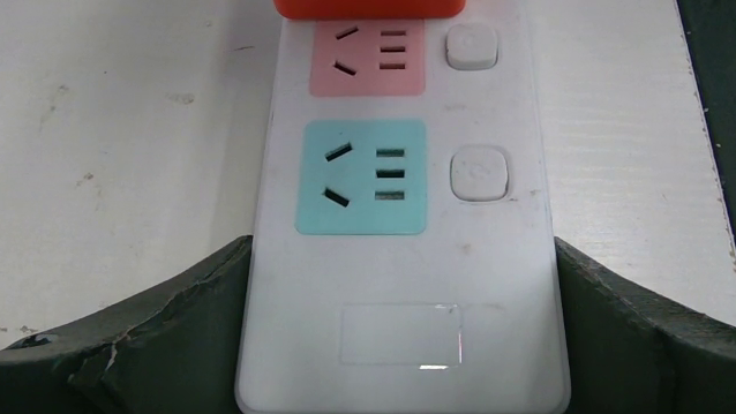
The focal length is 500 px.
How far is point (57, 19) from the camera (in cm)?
20.3
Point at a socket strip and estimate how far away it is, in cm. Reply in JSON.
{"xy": [404, 332], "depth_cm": 11.5}
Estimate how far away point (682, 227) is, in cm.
15.5
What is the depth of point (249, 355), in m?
0.115
